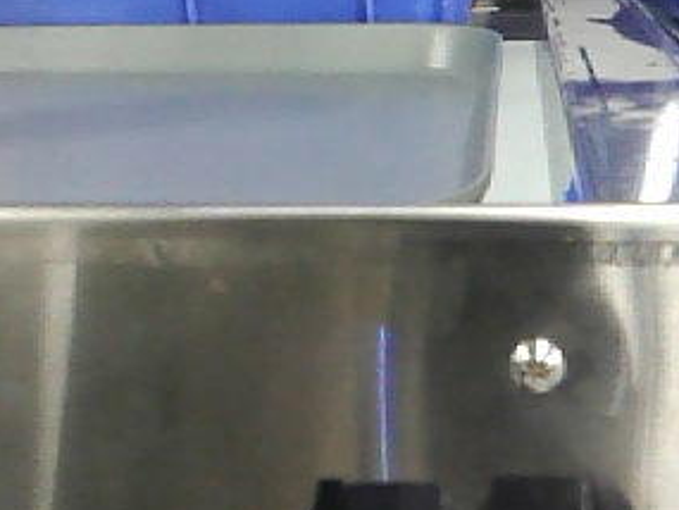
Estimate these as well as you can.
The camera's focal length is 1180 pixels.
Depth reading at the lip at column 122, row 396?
about 20.2cm

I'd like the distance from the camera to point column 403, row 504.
about 10.4cm

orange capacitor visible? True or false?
false

